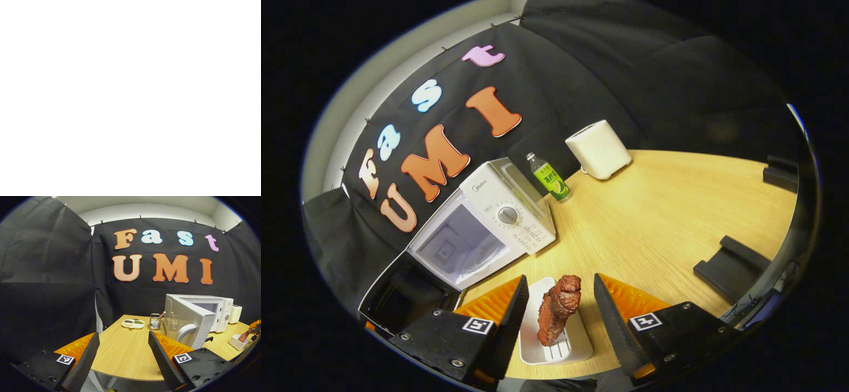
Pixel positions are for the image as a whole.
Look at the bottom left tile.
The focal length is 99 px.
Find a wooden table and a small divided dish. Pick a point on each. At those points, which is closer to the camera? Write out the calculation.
Wooden table: pixel (121, 355), depth ≈ 32.8 cm
Small divided dish: pixel (133, 323), depth ≈ 69.2 cm
Compare the depths: 32.8 < 69.2
Closer: wooden table
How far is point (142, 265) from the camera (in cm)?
97.7
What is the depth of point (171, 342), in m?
0.10
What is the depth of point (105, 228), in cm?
110.5
